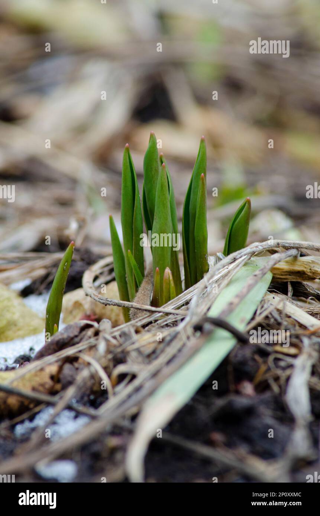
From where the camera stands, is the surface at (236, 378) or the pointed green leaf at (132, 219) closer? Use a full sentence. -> In the comparison between the surface at (236, 378) and the pointed green leaf at (132, 219), the closer to the camera is the surface at (236, 378).
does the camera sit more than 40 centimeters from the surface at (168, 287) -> no
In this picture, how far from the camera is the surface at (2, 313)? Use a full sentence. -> The estimated depth of the surface at (2, 313) from the camera is 33 centimeters.
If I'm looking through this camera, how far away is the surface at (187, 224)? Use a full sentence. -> From the viewpoint of this photo, the surface at (187, 224) is 31 centimeters away.
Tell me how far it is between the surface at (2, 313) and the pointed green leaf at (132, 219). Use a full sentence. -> distance from the surface at (2, 313) to the pointed green leaf at (132, 219) is roughly 8 centimeters
